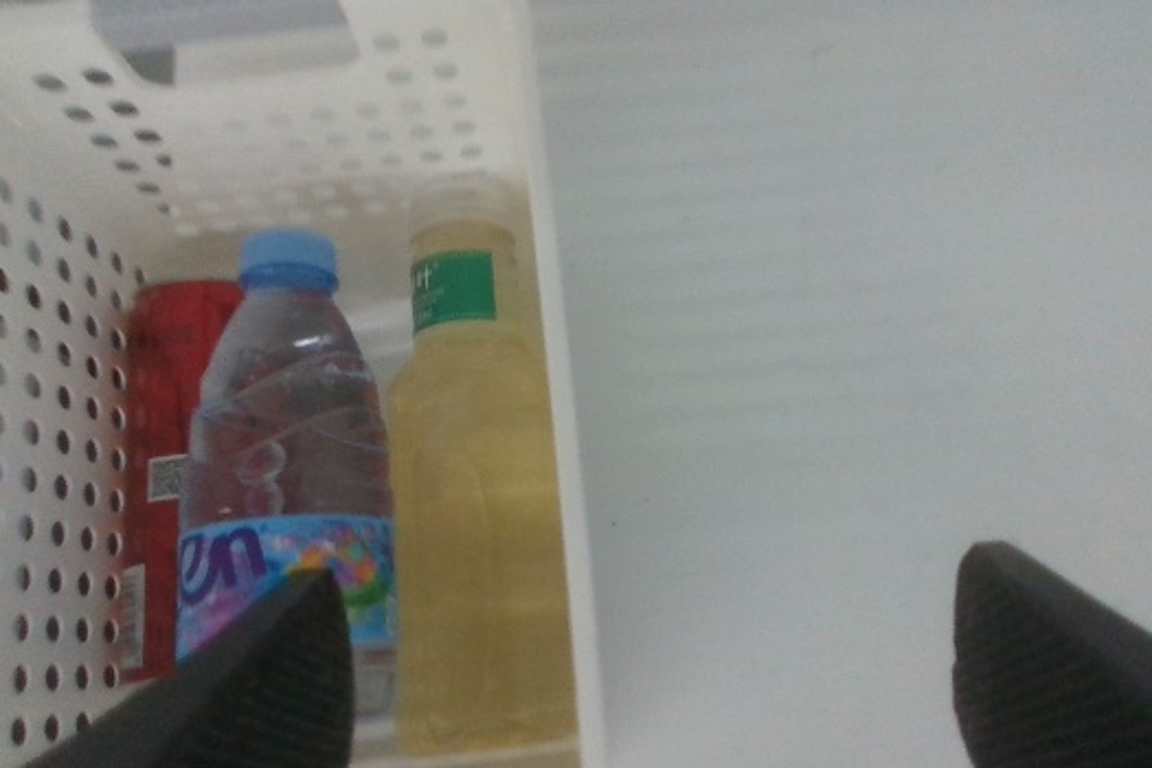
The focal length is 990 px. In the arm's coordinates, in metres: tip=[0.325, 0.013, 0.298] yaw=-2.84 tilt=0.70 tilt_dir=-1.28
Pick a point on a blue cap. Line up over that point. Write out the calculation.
Blue cap: pixel (286, 255)
Going straight down, the gripper lands at: (646, 695)
Error right in the image ≈ -0.115 m
Error up in the image ≈ 0.138 m
Image right, in the arm's axes = (cos(yaw), sin(yaw)) = (cos(-2.84), sin(-2.84)) = (-0.955, -0.297)
Image up, in the arm's axes = (-sin(yaw), cos(yaw)) = (0.297, -0.955)
Move = error right * image right + error up * image up = -0.115 * (-0.955, -0.297) + 0.138 * (0.297, -0.955) = (0.151, -0.098) m
New position = tip + move = (0.325, 0.013) + (0.151, -0.098) = (0.476, -0.085) m
Length of the move = sqrt(0.151^2 + (-0.098)^2) = 0.180 m
Lined up to begin with (within 0.02 m)? 0.180 >= 0.02, so no
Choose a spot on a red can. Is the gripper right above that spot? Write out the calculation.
Red can: pixel (183, 310)
Going straight down, the gripper lands at: (646, 695)
Error right in the image ≈ -0.167 m
Error up in the image ≈ 0.139 m
Image right, in the arm's axes = (cos(yaw), sin(yaw)) = (cos(-2.84), sin(-2.84)) = (-0.955, -0.297)
Image up, in the arm's axes = (-sin(yaw), cos(yaw)) = (0.297, -0.955)
Move = error right * image right + error up * image up = -0.167 * (-0.955, -0.297) + 0.139 * (0.297, -0.955) = (0.201, -0.083) m
New position = tip + move = (0.325, 0.013) + (0.201, -0.083) = (0.526, -0.070) m
Length of the move = sqrt(0.201^2 + (-0.083)^2) = 0.217 m
Lined up (within 0.02 m)? 0.217 >= 0.02, so no
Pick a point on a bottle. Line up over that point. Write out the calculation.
Bottle: pixel (286, 490)
Going straight down, the gripper lands at: (646, 695)
Error right in the image ≈ -0.105 m
Error up in the image ≈ 0.057 m
Image right, in the arm's axes = (cos(yaw), sin(yaw)) = (cos(-2.84), sin(-2.84)) = (-0.955, -0.297)
Image up, in the arm's axes = (-sin(yaw), cos(yaw)) = (0.297, -0.955)
Move = error right * image right + error up * image up = -0.105 * (-0.955, -0.297) + 0.057 * (0.297, -0.955) = (0.117, -0.023) m
New position = tip + move = (0.325, 0.013) + (0.117, -0.023) = (0.442, -0.010) m
Length of the move = sqrt(0.117^2 + (-0.023)^2) = 0.119 m
Lined up to begin with (within 0.02 m)? 0.119 >= 0.02, so no
